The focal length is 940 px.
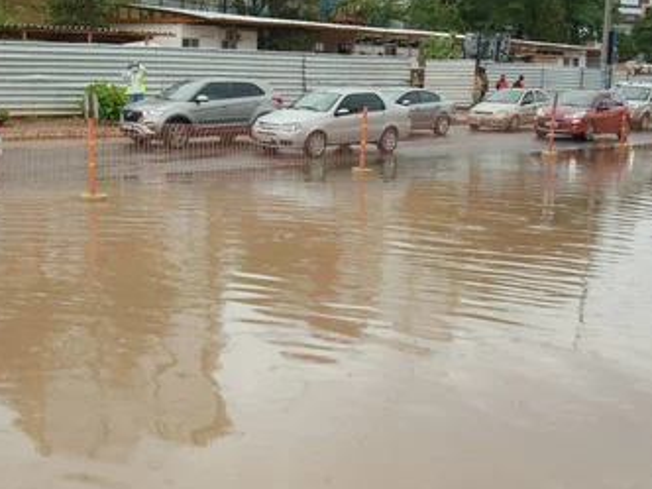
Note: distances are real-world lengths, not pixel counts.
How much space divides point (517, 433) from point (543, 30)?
5501 centimetres

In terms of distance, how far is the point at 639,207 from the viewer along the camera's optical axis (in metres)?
15.6

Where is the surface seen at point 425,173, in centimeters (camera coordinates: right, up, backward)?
(194, 140, -1901)

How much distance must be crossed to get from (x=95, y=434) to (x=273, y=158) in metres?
16.0

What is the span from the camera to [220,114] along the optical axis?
75.5 feet

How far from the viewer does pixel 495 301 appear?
8588 millimetres

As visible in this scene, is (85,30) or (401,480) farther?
(85,30)

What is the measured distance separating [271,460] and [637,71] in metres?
70.5

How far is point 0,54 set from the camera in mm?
25866

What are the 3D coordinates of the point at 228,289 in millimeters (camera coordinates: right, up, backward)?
(-882, -409, -8512)

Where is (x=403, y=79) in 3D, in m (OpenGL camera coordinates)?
(3.10, 6.67, -38.79)

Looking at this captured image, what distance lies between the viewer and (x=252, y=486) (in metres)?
4.59

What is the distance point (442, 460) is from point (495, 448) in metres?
0.37

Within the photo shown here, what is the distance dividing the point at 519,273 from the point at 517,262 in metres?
0.67

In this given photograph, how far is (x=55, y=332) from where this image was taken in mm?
6881

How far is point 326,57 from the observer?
115ft

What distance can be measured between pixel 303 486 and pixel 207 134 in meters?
18.4

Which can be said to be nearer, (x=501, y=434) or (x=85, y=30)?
(x=501, y=434)

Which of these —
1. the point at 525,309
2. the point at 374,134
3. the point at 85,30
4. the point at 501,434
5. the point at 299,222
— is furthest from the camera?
the point at 85,30

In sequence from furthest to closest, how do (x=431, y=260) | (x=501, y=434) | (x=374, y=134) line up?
(x=374, y=134) > (x=431, y=260) > (x=501, y=434)

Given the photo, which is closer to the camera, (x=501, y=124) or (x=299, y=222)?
(x=299, y=222)

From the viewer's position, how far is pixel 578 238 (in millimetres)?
12245

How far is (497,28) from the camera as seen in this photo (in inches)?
2249
